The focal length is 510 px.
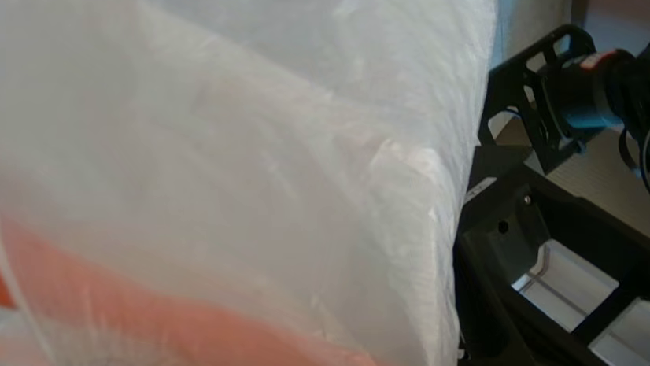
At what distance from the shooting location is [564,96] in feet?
1.90

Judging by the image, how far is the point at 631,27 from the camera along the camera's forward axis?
1232 millimetres

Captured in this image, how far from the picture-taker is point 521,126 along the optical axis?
1.972ft

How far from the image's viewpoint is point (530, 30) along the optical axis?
4.043ft
